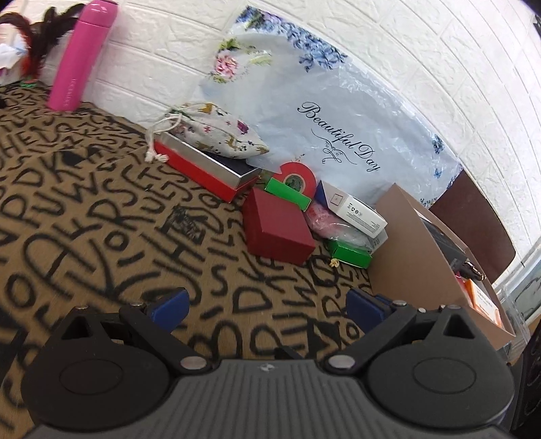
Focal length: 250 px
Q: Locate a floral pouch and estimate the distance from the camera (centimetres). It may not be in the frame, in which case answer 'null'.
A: <216, 130>, 29.5cm
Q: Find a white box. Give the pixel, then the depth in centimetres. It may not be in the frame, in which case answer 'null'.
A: <354, 211>, 31.6cm
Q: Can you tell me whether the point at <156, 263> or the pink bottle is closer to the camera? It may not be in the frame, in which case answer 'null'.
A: point at <156, 263>
